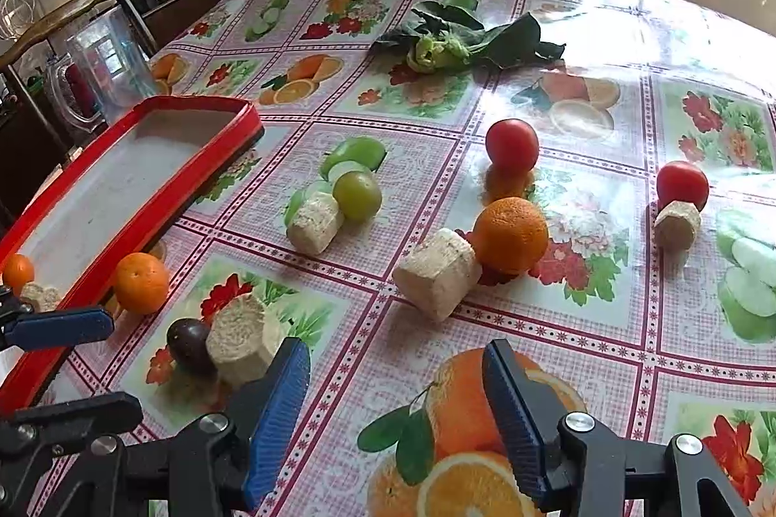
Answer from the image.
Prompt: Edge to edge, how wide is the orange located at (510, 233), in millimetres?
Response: roughly 34 millimetres

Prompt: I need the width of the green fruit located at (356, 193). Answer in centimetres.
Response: I'd say 2.3 centimetres.

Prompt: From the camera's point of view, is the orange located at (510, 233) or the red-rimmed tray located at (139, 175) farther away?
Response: The farther one is the red-rimmed tray.

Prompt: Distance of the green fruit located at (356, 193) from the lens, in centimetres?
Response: Roughly 20.2 centimetres from the viewpoint.

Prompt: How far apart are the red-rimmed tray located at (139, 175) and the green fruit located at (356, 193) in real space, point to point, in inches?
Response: ~9.3 inches

